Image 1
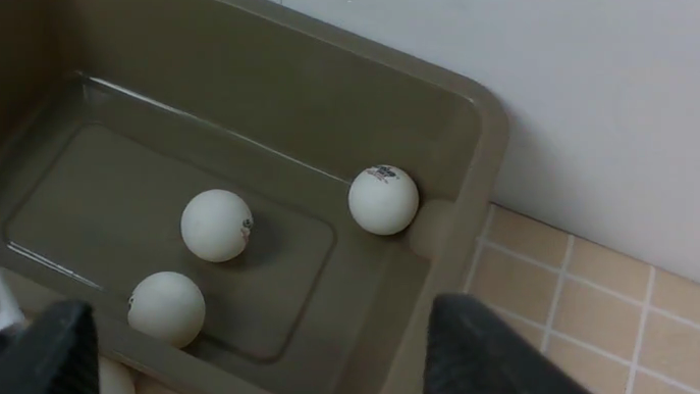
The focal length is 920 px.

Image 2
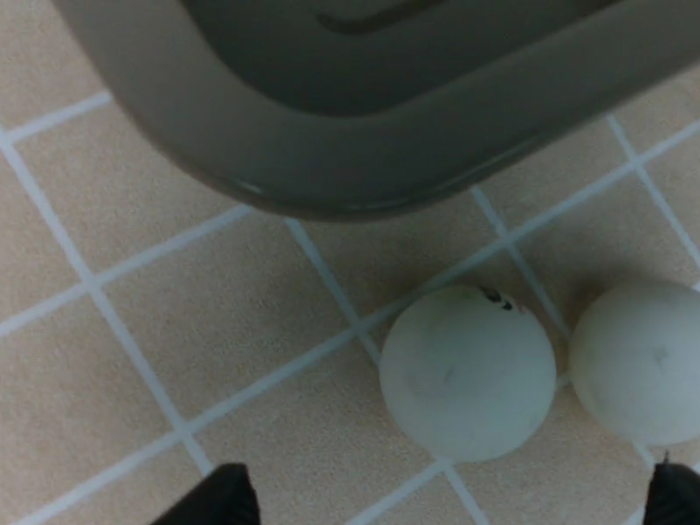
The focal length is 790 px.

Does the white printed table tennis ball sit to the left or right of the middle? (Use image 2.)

Right

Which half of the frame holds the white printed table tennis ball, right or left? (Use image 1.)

Left

